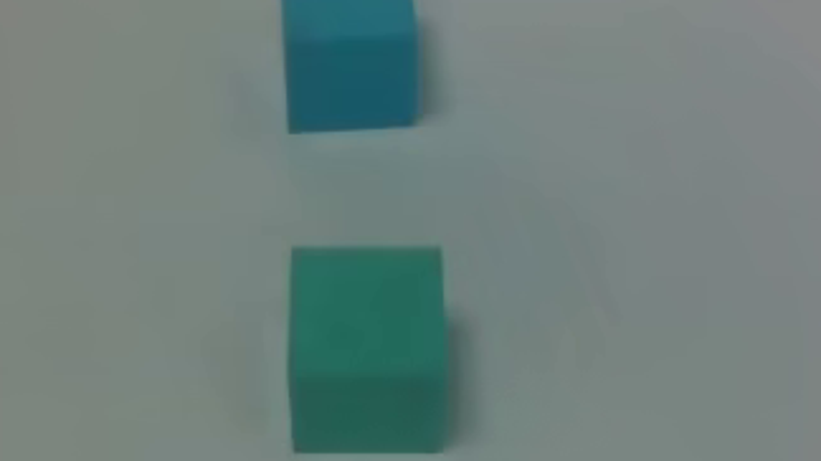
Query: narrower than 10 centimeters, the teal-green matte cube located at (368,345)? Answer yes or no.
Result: Yes
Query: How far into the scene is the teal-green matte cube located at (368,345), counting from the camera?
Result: 39.0 centimeters
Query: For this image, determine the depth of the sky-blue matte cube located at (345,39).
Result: 45.6 centimeters
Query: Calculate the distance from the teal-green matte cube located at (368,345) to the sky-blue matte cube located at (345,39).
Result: 11.1 centimeters
